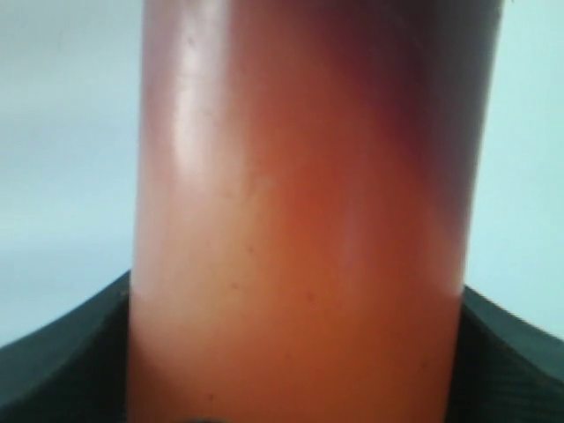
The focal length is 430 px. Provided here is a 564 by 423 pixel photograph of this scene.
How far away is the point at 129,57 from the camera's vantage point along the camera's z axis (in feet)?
1.465

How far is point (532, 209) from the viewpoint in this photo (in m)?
0.404

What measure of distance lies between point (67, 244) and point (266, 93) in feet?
1.453

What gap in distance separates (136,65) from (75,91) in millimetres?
65

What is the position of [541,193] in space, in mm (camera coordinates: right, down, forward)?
(227, 1, 382)

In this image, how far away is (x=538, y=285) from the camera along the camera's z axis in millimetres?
472

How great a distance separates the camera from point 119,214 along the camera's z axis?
0.463 m

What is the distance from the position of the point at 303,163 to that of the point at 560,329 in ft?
1.793

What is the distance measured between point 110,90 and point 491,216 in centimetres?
41.7

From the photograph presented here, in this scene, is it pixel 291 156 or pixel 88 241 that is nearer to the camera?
pixel 291 156

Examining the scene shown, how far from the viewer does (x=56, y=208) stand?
0.437m

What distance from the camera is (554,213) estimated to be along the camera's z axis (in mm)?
384

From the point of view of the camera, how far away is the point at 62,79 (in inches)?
16.68

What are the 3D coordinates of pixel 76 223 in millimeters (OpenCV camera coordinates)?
(-209, 32, 447)

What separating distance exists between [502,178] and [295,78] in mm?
404

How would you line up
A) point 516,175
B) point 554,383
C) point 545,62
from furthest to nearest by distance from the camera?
point 516,175, point 545,62, point 554,383

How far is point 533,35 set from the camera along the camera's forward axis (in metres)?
0.296

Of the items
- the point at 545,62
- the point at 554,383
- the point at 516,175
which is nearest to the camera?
the point at 554,383

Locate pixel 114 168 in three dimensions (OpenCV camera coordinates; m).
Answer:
(-0.173, -0.024, 0.454)

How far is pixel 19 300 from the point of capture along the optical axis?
44.0 cm

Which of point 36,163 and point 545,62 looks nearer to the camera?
point 545,62

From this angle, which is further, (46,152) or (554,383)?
(46,152)

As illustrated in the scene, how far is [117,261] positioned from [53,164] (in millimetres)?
119
